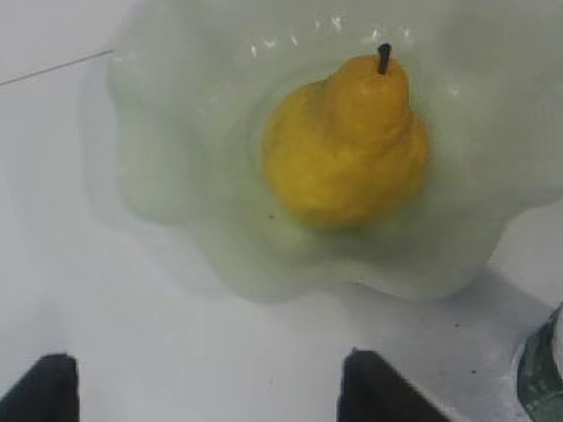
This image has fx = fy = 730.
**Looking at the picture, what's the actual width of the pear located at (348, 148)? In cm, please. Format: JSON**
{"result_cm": 7.4}

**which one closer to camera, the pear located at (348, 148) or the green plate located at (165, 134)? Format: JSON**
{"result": "pear"}

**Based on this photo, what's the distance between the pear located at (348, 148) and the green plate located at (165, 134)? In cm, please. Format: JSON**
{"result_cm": 10.1}

